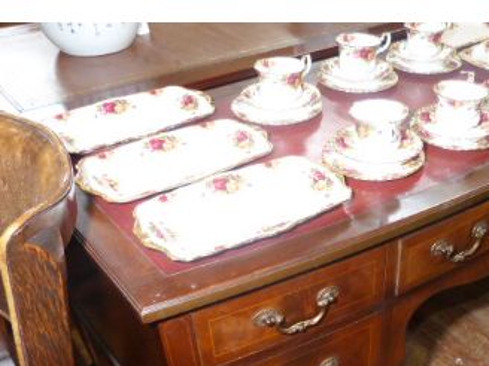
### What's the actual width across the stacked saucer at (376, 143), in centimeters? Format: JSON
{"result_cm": 15.1}

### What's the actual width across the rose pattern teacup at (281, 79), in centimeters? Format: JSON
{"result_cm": 9.4}

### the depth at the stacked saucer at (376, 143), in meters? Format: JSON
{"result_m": 1.533}

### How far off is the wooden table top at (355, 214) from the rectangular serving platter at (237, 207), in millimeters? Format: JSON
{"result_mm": 174}

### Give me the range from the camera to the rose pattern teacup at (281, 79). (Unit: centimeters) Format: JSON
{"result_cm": 164.5}

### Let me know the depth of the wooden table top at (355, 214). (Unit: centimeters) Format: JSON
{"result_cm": 145.1}

